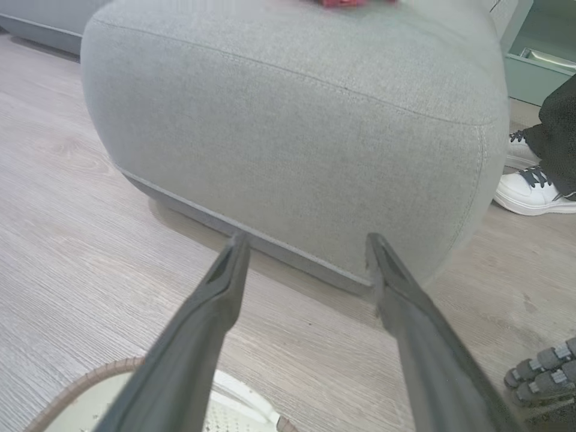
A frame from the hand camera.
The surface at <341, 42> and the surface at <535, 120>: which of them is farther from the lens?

surface at <535, 120>

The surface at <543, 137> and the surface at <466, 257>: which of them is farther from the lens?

surface at <543, 137>

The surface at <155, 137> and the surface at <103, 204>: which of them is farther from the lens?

surface at <103, 204>

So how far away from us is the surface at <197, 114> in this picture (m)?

0.332

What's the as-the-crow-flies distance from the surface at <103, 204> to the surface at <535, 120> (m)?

1.511

